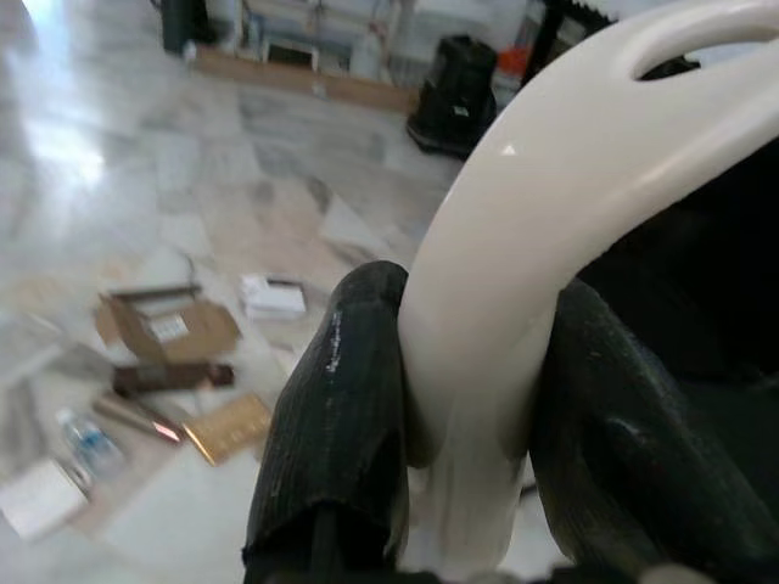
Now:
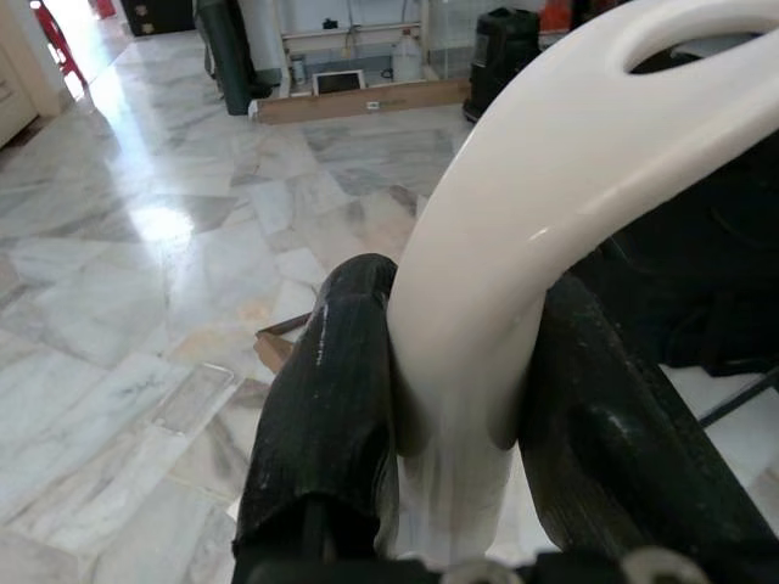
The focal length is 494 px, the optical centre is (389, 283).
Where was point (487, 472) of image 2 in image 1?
on the gripper
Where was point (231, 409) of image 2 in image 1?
[46, 374]
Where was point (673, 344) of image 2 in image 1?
hidden
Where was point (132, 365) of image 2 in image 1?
out of view
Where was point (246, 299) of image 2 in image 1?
[110, 255]
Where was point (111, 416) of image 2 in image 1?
out of view
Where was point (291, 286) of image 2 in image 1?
[167, 253]
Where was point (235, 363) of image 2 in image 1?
[71, 322]
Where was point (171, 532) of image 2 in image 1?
out of view
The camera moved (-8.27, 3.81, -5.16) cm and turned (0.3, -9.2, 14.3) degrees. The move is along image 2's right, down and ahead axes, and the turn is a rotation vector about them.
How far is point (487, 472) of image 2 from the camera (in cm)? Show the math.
In image 1: it moves with the camera, so can't triangulate
Depth ~ 8.3 cm
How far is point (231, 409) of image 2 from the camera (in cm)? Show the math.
In image 1: (46, 374)
Lens distortion: small
Corrected for the turn = (46, 374) rotated by (-0.3, 9.2, -14.3) degrees = (181, 434)
Parallax in x = 181 - 231 = -50 px
Pixels from centre = 181 - 389 = -208 px
Depth = (focal length * move right - pixels from centre * move ahead) / parallax = (494 * (-8.27) - (-208) * (-5.16)) / (-50) = (-4085.38 - 1073.28) / (-50) = -5158.66 / (-50) = 103.2 cm
